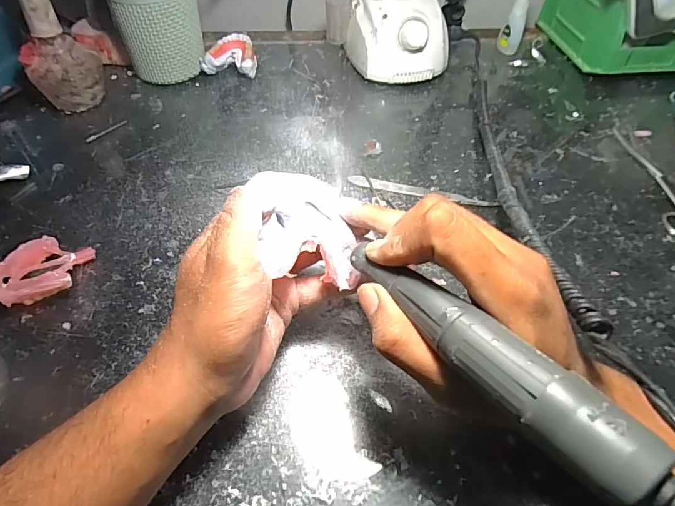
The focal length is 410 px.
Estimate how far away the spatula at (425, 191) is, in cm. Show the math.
Opposite edges: (347, 178), (498, 205)
Actual size ≈ 14.0 cm
Apparent size = √((498 − 347)² + (205 − 178)²) = 153 px
Depth = focal length × actual size ÷ apparent size = 410 × 14.0 ÷ 153 = 37.5 cm
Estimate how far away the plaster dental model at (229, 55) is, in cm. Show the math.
Opposite edges: (201, 59), (257, 59)
Actual size ≈ 7.0 cm
Apparent size = 257 − 201 = 56 px
Depth = focal length × actual size ÷ apparent size = 410 × 7.0 ÷ 56 = 51.2 cm
